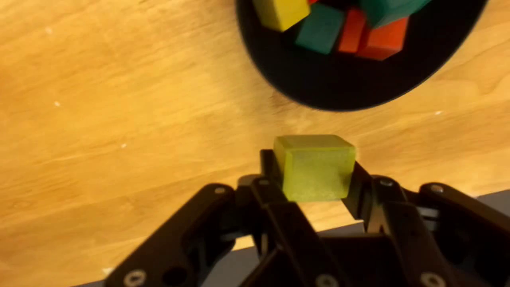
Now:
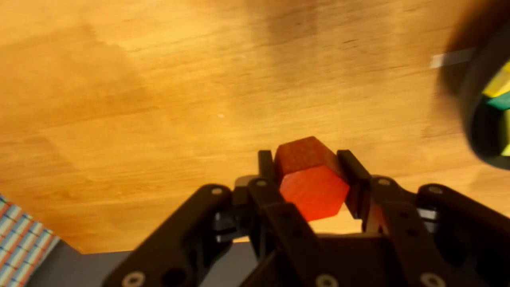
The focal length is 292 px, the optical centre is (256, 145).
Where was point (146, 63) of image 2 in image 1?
out of view
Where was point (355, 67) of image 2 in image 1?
[164, 30]
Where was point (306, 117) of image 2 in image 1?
[144, 96]
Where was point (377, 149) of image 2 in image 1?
[237, 127]
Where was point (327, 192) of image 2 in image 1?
moved
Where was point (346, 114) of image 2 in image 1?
[183, 87]
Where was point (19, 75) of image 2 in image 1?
out of view
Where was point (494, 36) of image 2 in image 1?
out of view
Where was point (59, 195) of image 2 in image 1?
out of view
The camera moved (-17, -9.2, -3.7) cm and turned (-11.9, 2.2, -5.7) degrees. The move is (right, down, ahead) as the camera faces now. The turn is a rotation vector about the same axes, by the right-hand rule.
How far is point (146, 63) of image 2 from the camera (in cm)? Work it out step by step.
In image 1: out of view, so can't triangulate
Depth by eye ~ 27.2 cm
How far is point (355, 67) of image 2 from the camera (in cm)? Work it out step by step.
In image 1: (164, 30)
Lens distortion: small
Without the rotation = (164, 30) rotated by (11.9, -2.2, 5.7) degrees = (156, -61)
Disparity in x = 156 - 355 = -199 px
Pixels from centre = 156 - 256 = -100 px
Depth = (focal length * move right - pixels from centre * move ahead) / disparity = (292 * (-17) - (-100) * (-3.7)) / (-199) = (-4964 - 370) / (-199) = -5334 / (-199) = 26.8 cm
